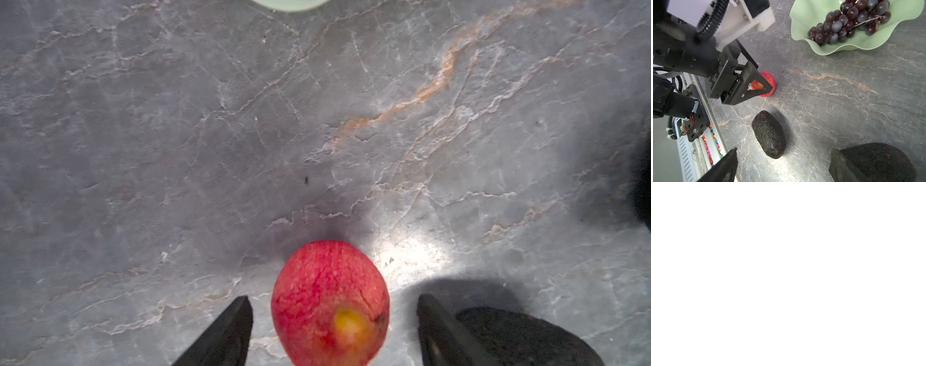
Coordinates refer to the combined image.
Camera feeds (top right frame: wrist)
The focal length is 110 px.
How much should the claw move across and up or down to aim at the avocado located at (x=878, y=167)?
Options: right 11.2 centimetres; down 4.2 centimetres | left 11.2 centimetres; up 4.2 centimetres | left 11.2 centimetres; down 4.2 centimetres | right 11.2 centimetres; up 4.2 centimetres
right 11.2 centimetres; down 4.2 centimetres
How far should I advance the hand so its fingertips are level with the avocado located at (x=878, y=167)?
1.4 centimetres
